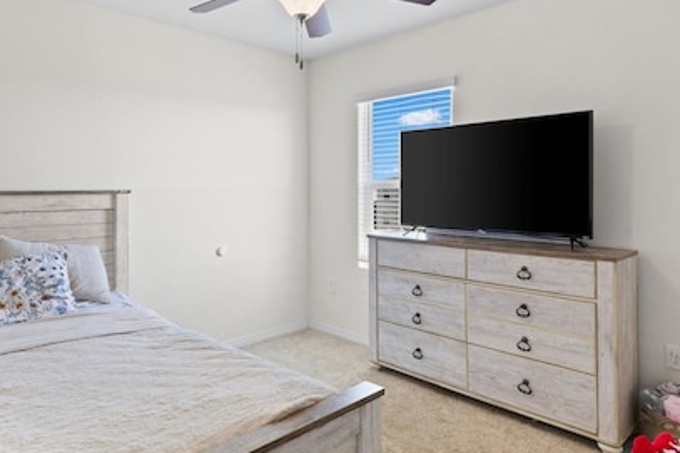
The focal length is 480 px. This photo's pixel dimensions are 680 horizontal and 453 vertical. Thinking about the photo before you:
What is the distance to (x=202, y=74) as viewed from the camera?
3.57 m

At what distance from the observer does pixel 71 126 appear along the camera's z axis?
287 cm

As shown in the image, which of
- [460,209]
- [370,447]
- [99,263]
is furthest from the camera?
[460,209]

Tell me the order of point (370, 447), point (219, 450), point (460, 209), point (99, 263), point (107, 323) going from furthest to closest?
point (460, 209), point (99, 263), point (107, 323), point (370, 447), point (219, 450)

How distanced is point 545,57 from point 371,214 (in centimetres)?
168

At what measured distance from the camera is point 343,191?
4233mm

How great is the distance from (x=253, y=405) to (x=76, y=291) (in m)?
1.58

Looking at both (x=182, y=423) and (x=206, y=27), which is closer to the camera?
(x=182, y=423)

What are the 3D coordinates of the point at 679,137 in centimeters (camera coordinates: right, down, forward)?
(172, -47, 276)

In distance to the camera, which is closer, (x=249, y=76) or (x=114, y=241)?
(x=114, y=241)

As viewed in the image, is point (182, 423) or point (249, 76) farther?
point (249, 76)

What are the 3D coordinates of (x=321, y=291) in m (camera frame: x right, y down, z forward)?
(-0.20, 0.58, 4.43)

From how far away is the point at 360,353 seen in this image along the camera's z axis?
3.91 m

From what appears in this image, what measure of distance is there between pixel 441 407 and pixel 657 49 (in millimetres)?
2296

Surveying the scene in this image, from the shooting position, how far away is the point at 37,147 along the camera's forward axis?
2.73 meters

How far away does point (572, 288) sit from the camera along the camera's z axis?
2.70 m

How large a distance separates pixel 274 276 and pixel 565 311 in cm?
228

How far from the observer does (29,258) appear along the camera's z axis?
2.28m

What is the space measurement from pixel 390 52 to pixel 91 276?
2.73 metres

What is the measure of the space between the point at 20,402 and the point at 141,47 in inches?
101

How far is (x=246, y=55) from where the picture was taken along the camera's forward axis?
386cm

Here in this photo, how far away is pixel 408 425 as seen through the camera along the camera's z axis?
2.82 meters

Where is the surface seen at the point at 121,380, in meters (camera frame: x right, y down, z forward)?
(-0.76, 0.53, 1.61)
